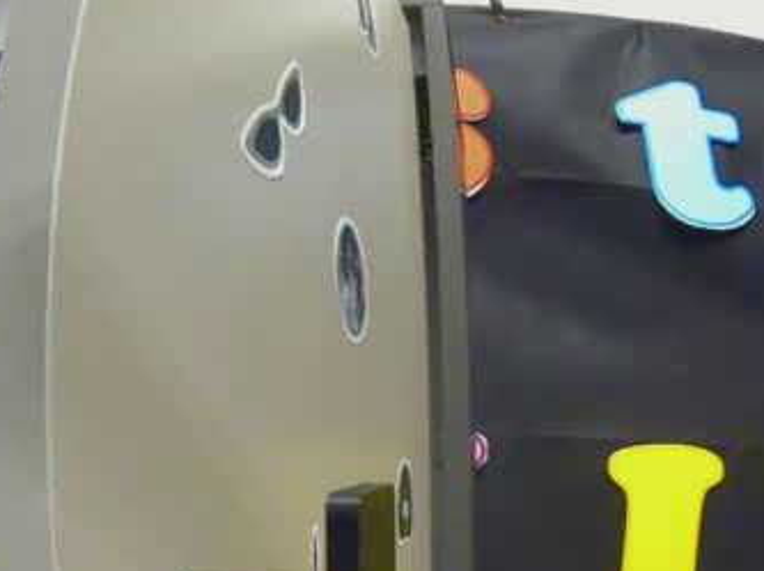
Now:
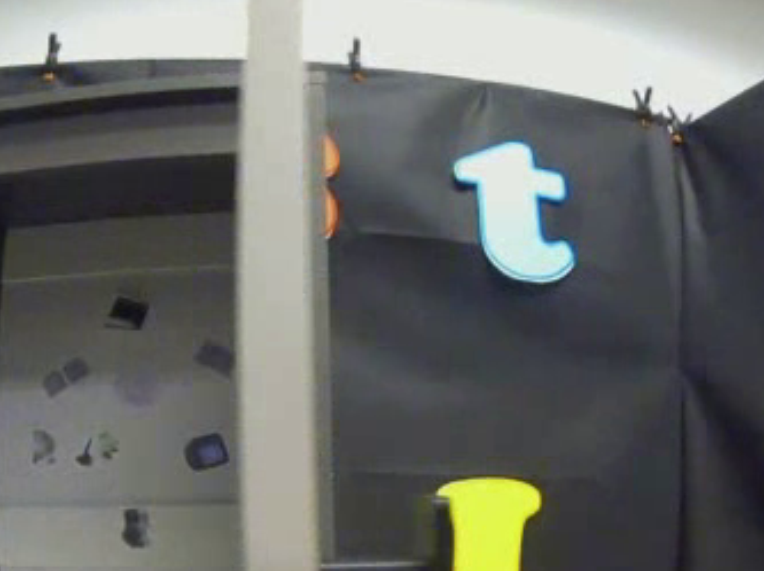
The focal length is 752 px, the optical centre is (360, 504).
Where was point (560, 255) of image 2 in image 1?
[739, 201]
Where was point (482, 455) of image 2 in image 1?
[661, 418]
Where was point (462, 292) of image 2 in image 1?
[635, 240]
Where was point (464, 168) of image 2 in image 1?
[627, 108]
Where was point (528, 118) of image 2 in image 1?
[691, 56]
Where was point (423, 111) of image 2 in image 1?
[575, 50]
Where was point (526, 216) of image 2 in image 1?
[698, 159]
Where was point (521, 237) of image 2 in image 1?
[695, 181]
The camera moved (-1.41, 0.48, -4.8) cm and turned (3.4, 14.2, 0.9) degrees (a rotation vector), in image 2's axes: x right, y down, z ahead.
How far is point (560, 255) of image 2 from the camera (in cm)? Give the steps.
In image 1: (739, 201)
Lens distortion: too large to triangulate
Depth ≈ 77.6 cm
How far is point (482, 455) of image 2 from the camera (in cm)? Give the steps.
In image 1: (661, 418)
Lens distortion: too large to triangulate
Depth ≈ 76.6 cm
